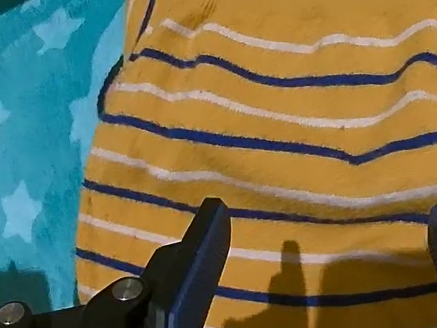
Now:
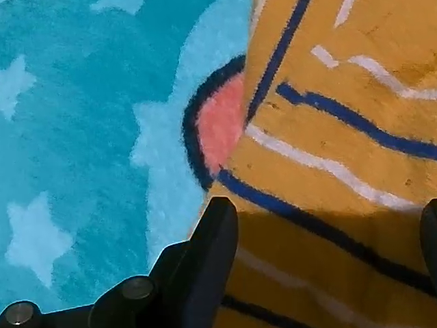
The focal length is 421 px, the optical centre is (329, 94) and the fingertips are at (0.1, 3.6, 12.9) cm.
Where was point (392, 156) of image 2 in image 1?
[184, 72]
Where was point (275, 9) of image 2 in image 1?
[135, 17]
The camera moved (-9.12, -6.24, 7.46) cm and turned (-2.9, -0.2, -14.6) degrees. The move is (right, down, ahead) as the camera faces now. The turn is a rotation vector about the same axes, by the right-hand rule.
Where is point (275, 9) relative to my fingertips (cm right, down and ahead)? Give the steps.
Match in image 1: (135, 17)
Lens distortion: too large to triangulate
Estimated depth ≈ 19.5 cm
Right of the camera = (x - centre x) * depth / focal length = (275 - 329) * 19.5 / 421 = -2.5 cm
Down from the camera = (y - centre y) * depth / focal length = (9 - 94) * 19.5 / 421 = -3.9 cm
From the fingertips = (right, down, depth) - fingertips = (-2.5, -3.9, 19.5) - (0.1, 3.6, 12.9) = (-2.6, -7.5, 6.6) cm
Would the fingertips close on that exact spot? no
